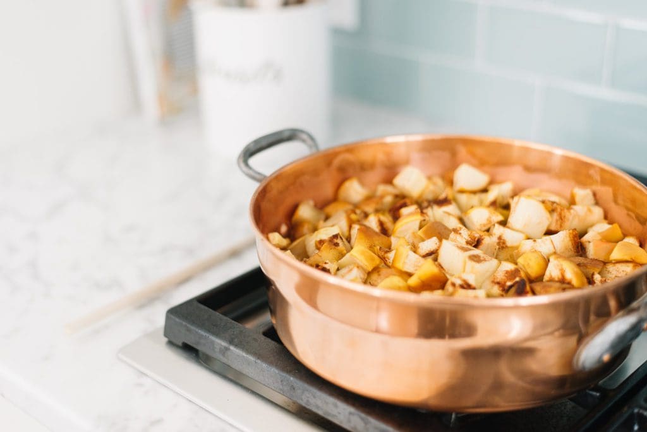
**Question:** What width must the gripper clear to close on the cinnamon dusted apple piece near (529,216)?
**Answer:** 0.024 m

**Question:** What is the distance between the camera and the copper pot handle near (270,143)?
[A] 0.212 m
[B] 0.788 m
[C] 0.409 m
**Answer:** B

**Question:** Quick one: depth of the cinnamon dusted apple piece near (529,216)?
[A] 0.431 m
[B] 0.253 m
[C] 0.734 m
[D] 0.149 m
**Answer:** C

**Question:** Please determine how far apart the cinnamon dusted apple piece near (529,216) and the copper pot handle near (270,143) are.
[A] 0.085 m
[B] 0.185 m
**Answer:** B

